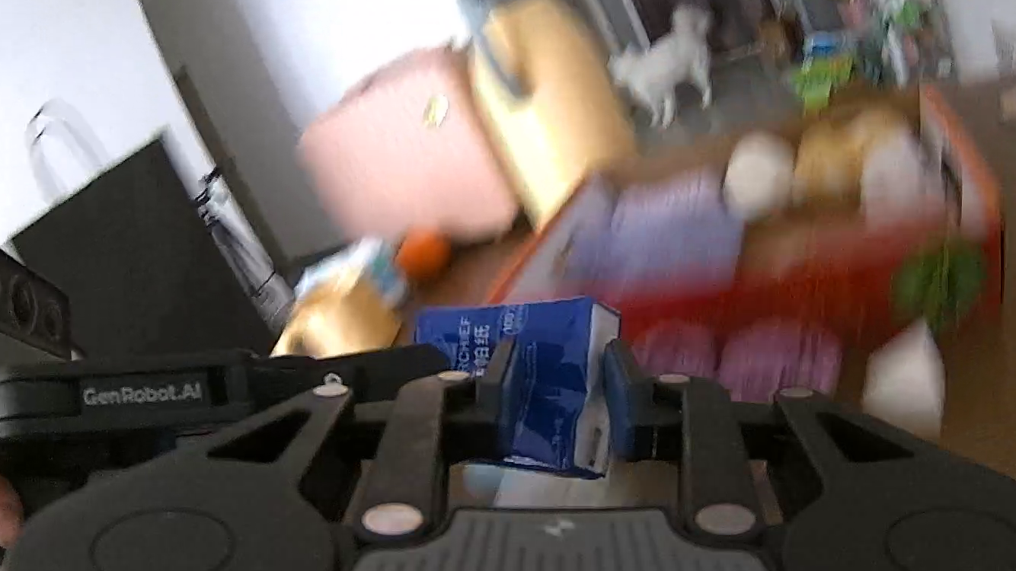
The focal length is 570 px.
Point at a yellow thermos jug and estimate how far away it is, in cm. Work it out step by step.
Pixel: (554, 115)
Opposite edges: (477, 104), (598, 47)
Size in pixels = √((598 − 477)² + (104 − 47)²) = 134 px
Real size ≈ 14.1 cm
Distance from the camera = focal length × real size ÷ size in pixels = 570 × 14.1 ÷ 134 = 60.0 cm
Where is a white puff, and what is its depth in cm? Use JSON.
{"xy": [761, 163], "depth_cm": 44.3}
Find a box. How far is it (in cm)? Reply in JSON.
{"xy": [816, 266], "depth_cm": 26.5}
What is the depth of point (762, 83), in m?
3.489
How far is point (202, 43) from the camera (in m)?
3.557
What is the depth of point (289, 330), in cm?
51.7
